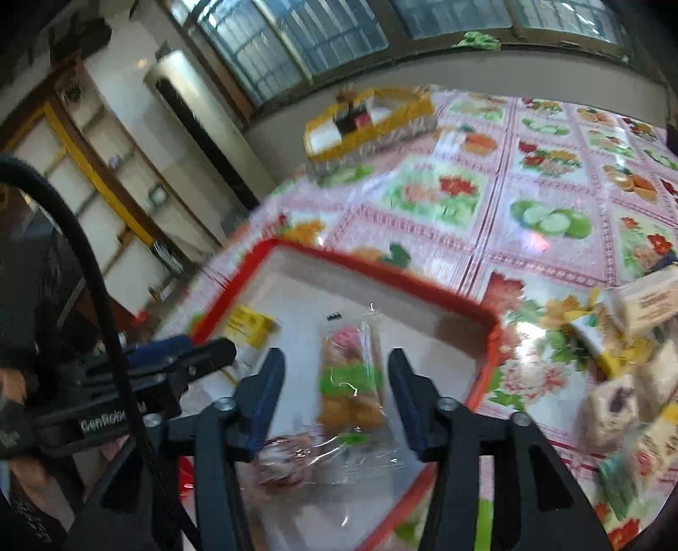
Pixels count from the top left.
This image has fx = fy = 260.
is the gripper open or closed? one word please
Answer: open
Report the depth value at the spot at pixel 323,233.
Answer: approximately 0.241 m
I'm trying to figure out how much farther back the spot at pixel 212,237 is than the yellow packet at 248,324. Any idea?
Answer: approximately 1.658 m
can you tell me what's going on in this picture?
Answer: a black robot gripper is held over a white tray with a red rim that has a few wrapped snacks in it, on a table with a fruit and flower print cloth and more packets off to the right.
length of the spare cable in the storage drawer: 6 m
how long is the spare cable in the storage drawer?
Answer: the spare cable in the storage drawer is 6 m long.
